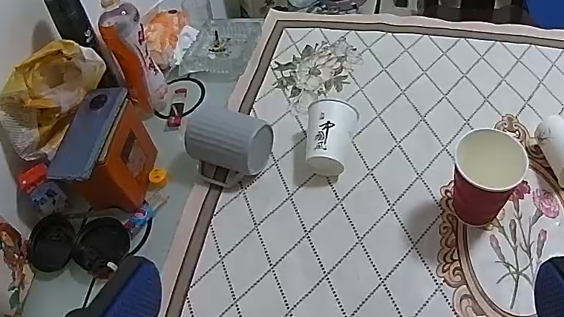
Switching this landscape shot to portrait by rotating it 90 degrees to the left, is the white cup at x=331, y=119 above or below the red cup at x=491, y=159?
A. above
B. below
B
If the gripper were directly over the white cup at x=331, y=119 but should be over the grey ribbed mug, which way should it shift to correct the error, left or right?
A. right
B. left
B
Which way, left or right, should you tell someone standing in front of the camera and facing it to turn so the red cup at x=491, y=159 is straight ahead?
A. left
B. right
A
